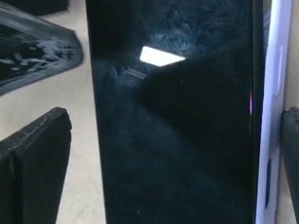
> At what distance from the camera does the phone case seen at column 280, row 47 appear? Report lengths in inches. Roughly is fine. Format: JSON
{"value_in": 5}
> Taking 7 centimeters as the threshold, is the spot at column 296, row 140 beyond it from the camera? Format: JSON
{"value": true}
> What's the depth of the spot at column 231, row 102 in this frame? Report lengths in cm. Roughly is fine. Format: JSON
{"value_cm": 14}
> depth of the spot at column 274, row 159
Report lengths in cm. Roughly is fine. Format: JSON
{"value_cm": 15}
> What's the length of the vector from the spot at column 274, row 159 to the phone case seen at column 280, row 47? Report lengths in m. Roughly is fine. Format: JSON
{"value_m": 0.04}
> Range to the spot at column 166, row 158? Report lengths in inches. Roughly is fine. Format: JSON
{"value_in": 6}
